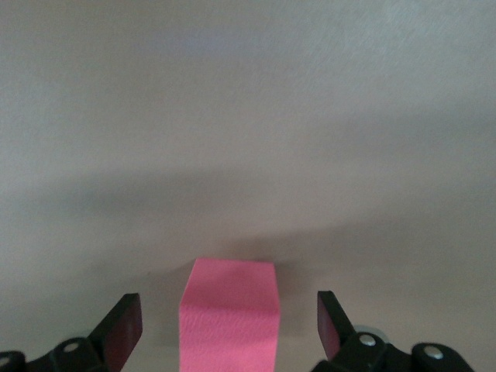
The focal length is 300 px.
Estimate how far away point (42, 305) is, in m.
0.244
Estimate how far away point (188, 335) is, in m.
0.169
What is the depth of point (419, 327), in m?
0.241
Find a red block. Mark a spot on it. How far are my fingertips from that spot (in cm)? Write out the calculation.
Where the fingertips would meet: pixel (230, 296), depth: about 16.4 cm
Red block: pixel (230, 314), depth: about 16.5 cm
Ahead = object depth - fingertip depth = 16.5 - 16.4 = 0.1 cm
Right of the fingertips: about 0.0 cm
Down from the fingertips: about 1.1 cm
Total distance = sqrt(ahead^2 + right^2 + down^2) = sqrt(0.1^2 + 0.0^2 + 1.1^2) = 1.1 cm
